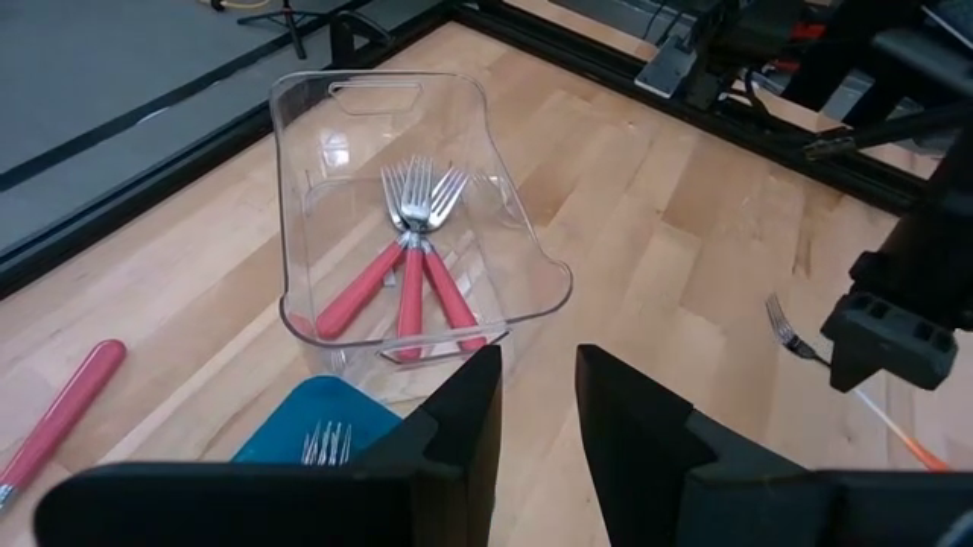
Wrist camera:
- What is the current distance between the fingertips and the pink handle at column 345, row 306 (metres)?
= 0.291
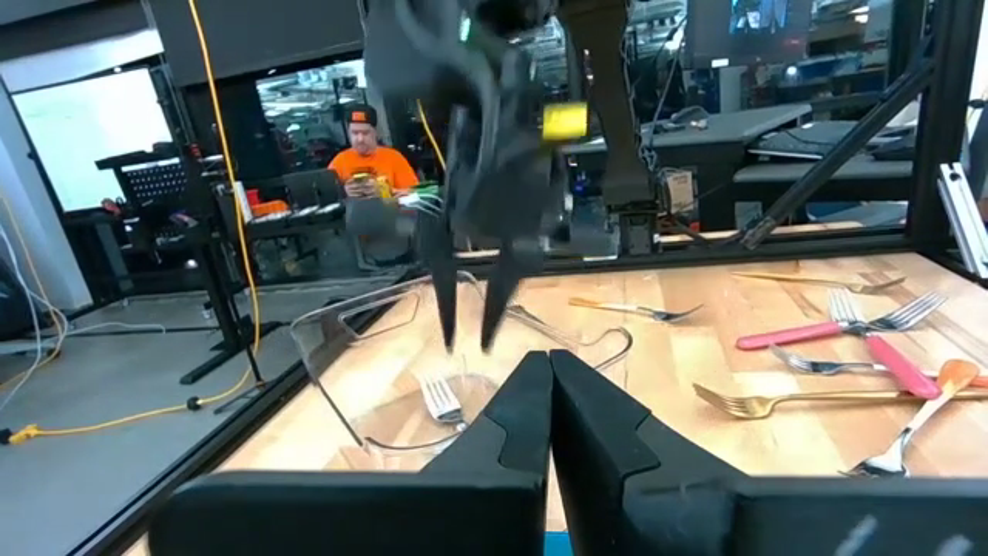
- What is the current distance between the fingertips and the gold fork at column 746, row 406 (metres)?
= 0.342
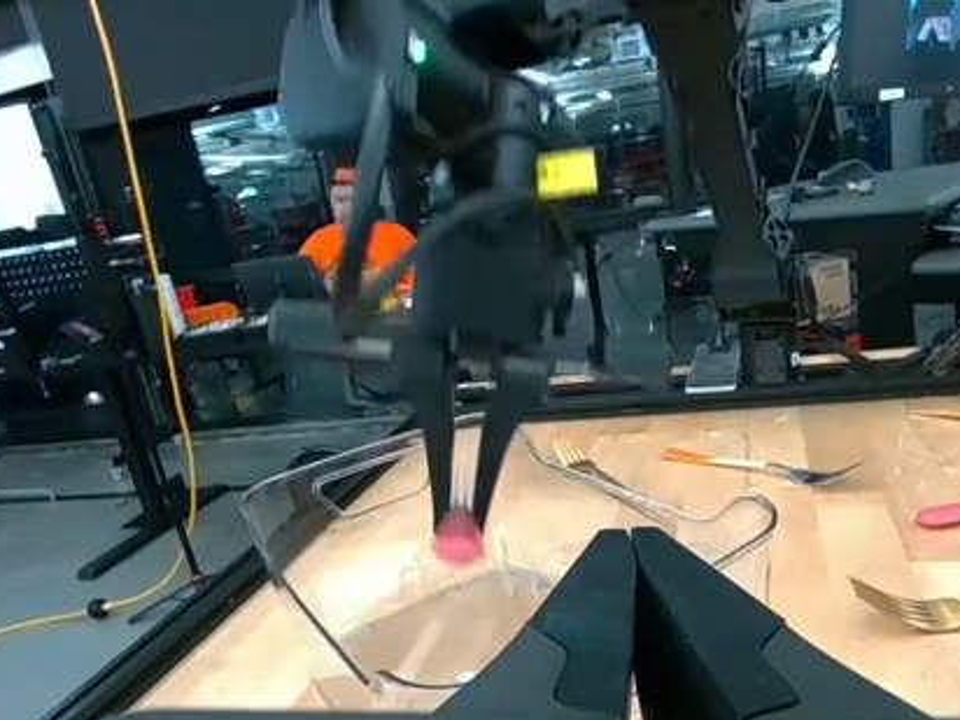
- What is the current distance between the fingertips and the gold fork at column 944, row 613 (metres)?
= 0.344
